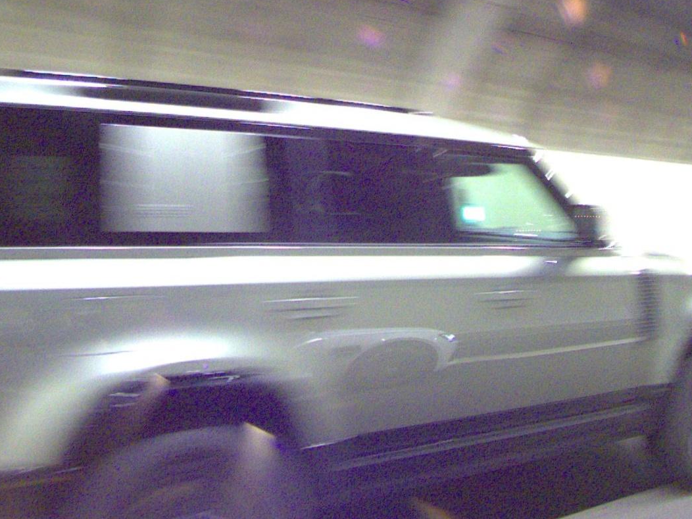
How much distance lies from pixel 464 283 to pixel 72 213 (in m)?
1.55

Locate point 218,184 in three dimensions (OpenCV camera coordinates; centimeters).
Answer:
(-75, -43, 381)

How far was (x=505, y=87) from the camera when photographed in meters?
15.6

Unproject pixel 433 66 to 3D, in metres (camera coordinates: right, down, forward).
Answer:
(1.96, -4.15, 14.23)

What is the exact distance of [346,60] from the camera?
1311 centimetres

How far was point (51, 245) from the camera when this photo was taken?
197 cm

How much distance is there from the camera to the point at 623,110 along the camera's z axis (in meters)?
18.2

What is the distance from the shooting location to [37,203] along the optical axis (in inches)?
81.0

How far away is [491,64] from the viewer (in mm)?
14934

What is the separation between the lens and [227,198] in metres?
3.80

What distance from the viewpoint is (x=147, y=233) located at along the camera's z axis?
2.20 metres

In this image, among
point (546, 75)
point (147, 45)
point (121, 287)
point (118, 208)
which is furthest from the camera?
point (546, 75)

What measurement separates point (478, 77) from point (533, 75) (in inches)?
64.1

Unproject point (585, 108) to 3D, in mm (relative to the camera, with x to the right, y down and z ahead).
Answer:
(6470, -3934, 17390)

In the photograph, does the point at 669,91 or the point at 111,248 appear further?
the point at 669,91

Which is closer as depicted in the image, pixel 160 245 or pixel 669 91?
pixel 160 245

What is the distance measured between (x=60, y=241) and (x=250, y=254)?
0.62 metres

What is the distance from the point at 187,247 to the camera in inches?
91.0

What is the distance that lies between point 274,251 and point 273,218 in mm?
358

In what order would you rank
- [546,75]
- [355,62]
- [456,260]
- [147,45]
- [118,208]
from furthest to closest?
1. [546,75]
2. [355,62]
3. [147,45]
4. [456,260]
5. [118,208]

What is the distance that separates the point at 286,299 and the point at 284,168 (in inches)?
20.9

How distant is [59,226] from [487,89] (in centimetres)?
1456

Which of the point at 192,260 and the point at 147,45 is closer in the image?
the point at 192,260
